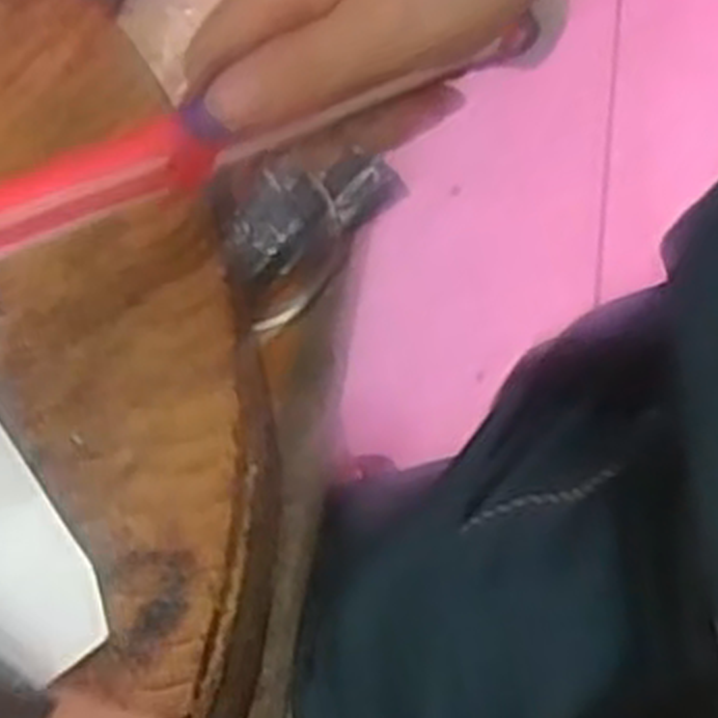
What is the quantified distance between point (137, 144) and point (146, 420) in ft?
0.273

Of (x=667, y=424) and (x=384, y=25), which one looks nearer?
(x=384, y=25)

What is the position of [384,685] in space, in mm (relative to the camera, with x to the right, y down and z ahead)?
(10, 132, 488)

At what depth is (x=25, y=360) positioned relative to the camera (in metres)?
0.376

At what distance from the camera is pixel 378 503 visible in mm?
540

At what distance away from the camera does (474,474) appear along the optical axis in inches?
20.58

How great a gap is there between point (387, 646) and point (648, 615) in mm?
105

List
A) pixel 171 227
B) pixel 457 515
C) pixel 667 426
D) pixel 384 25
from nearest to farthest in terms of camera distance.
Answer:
pixel 384 25 → pixel 171 227 → pixel 667 426 → pixel 457 515

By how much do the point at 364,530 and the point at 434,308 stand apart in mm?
716

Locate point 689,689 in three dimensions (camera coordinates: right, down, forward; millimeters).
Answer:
(114, 115, 422)

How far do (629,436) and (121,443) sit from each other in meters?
0.211

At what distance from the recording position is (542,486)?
494 millimetres

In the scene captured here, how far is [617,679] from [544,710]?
31 millimetres

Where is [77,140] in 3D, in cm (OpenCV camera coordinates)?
(-9.5, -7.3, 40.8)

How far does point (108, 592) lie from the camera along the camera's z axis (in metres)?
0.348

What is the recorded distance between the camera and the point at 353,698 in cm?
49.1

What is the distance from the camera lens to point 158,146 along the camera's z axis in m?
0.340

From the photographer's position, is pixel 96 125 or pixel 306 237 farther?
pixel 306 237

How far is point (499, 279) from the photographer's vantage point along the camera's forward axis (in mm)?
1233

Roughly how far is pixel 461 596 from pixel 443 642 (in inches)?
0.78

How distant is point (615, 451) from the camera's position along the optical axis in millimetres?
483

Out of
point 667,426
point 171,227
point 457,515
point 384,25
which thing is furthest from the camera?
point 457,515

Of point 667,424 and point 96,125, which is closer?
point 96,125
